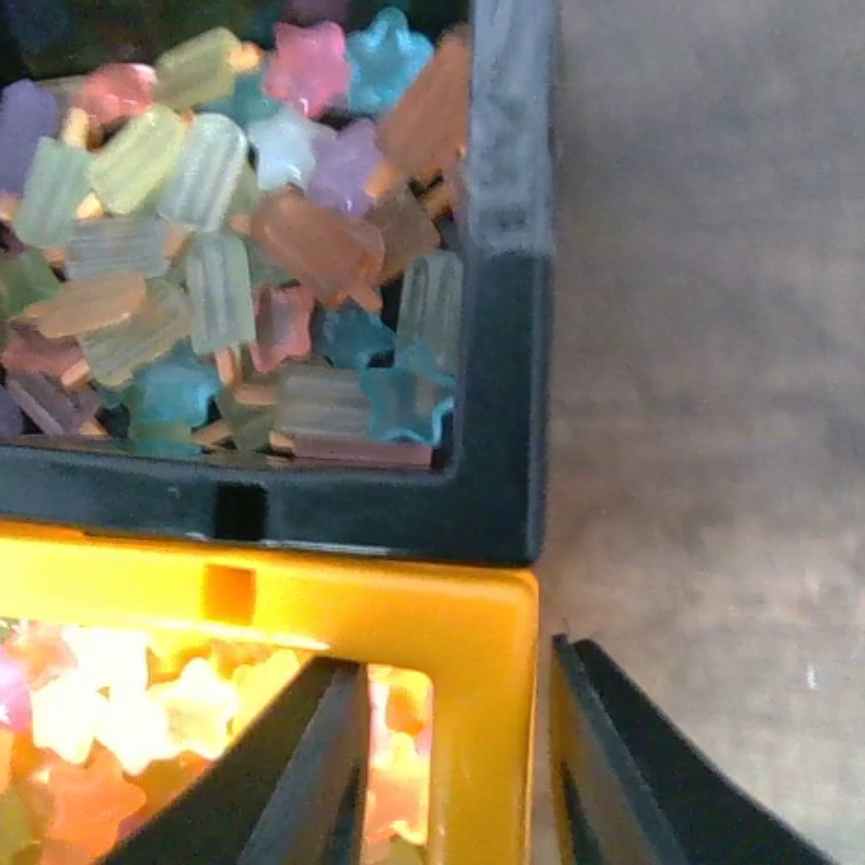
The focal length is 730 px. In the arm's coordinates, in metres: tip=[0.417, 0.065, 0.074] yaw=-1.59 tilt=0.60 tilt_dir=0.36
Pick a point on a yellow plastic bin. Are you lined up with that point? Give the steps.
Yellow plastic bin: pixel (459, 624)
Spot straight below the gripper: (457, 681)
Offset right in the picture ≈ 0.005 m
Offset up in the picture ≈ 0.010 m
Picture right, in the arm's axes = (cos(yaw), sin(yaw)) = (cos(-1.59), sin(-1.59)) = (-0.019, -1.000)
Picture up, in the arm's axes = (-sin(yaw), cos(yaw)) = (1.000, -0.019)
Move = offset right · picture right + offset up · picture up = 0.005 · (-0.019, -1.000) + 0.010 · (1.000, -0.019) = (0.010, -0.005) m
Goal = tip + move = (0.417, 0.065) + (0.010, -0.005) = (0.427, 0.060) m
Distance to move = √(0.010² + (-0.005)²) = 0.011 m
Lined up (within 0.02 m)? 0.011 < 0.02, so yes
